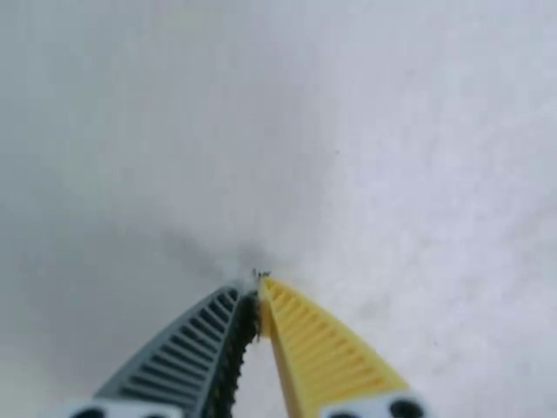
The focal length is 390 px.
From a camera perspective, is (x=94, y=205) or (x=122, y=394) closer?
(x=122, y=394)

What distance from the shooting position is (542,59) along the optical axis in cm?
12.2

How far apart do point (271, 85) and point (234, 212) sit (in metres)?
0.041

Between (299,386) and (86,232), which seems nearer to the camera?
(299,386)

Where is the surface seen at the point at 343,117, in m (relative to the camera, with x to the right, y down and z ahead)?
(0.020, -0.029, 0.123)

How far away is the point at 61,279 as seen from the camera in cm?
12.8

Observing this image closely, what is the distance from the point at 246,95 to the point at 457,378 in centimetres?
11.6

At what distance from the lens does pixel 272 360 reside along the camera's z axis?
0.130m

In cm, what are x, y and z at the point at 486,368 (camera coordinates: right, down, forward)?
(6.9, 5.3, 13.1)

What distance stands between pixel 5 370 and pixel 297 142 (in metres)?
0.123

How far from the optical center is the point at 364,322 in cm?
12.9

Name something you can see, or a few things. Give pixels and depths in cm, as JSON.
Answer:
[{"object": "table", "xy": [392, 131], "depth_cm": 12.4}]

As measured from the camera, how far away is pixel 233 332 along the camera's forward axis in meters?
0.103

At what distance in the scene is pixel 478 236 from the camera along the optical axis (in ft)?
0.417

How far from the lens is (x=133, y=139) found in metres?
0.124

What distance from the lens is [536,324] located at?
130 mm

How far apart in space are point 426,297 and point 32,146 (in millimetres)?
134
